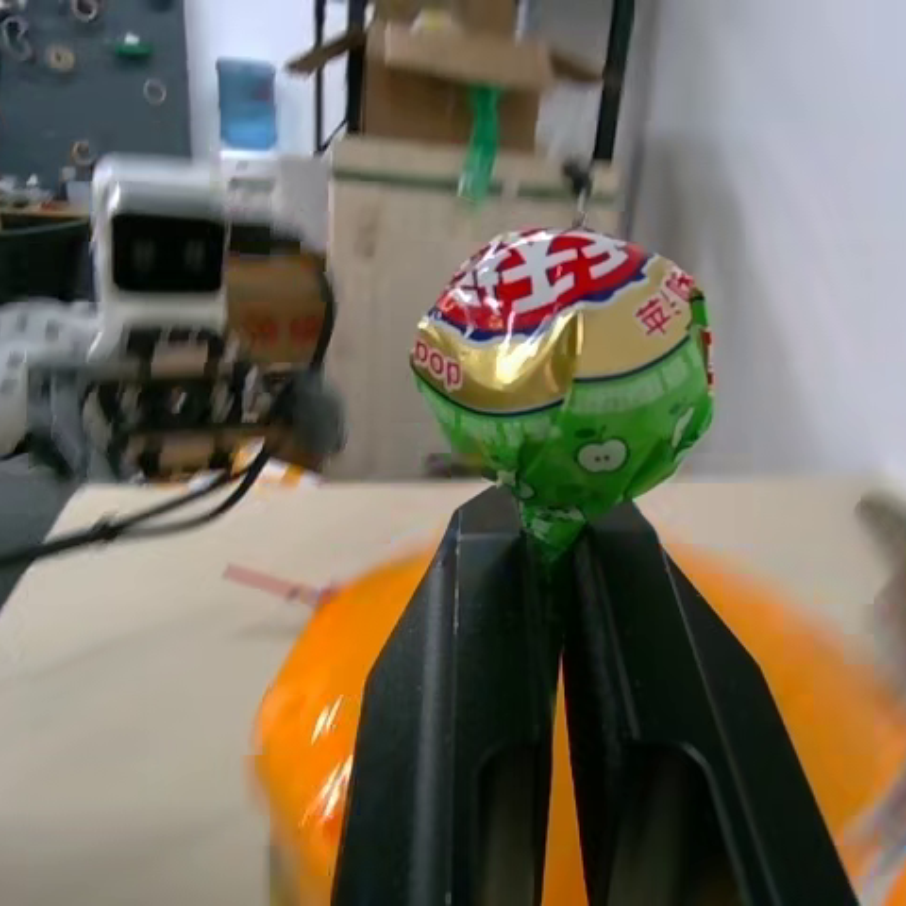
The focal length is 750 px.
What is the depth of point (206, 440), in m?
0.292
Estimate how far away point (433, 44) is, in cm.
93.3
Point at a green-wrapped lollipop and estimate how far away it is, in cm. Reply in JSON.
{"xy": [567, 369], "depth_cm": 6.7}
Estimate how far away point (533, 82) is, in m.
0.982
